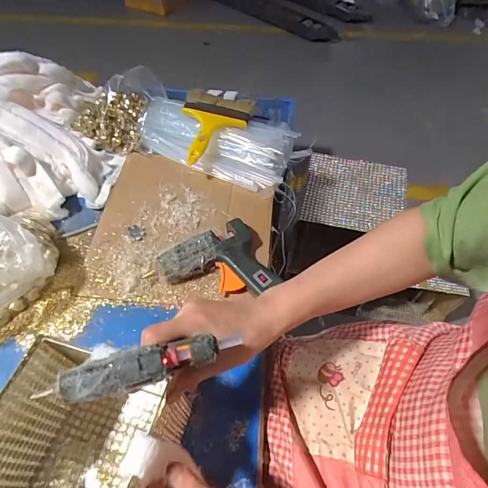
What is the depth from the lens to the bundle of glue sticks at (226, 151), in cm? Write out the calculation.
Opposite edges: (142, 129), (287, 163)
Real span parallel to the image plane: about 29.9 cm
Span in pixels = sqrt((287 - 142)^2 + (163 - 129)^2) = 149 px
Focal length: about 360 px
Distance = focal length * real span / span in pixels = 360 * 29.9 / 149 = 72.2 cm
